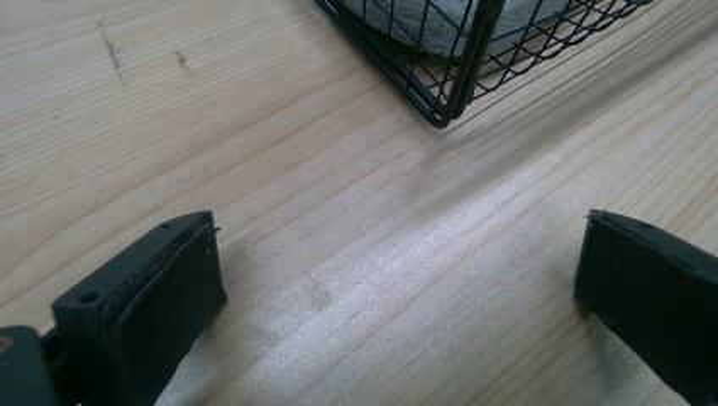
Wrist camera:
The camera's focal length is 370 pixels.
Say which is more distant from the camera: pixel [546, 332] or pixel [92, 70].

pixel [92, 70]

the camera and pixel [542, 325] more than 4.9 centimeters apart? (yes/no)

yes

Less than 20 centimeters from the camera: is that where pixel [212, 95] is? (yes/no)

yes

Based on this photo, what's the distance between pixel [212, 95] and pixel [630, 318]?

approx. 13.4 centimeters

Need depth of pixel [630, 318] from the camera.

approx. 7.3 centimeters

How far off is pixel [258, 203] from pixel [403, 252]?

approx. 4.5 centimeters

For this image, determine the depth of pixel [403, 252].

approx. 10.3 centimeters

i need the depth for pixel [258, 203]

approx. 10.9 centimeters

